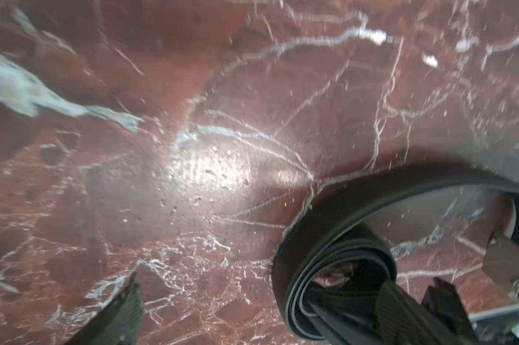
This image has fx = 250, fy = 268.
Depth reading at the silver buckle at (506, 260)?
~28.4 centimetres.
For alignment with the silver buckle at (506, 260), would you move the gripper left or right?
Right.
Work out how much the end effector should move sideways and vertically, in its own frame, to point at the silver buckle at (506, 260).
27.6 centimetres right, 14.4 centimetres down.
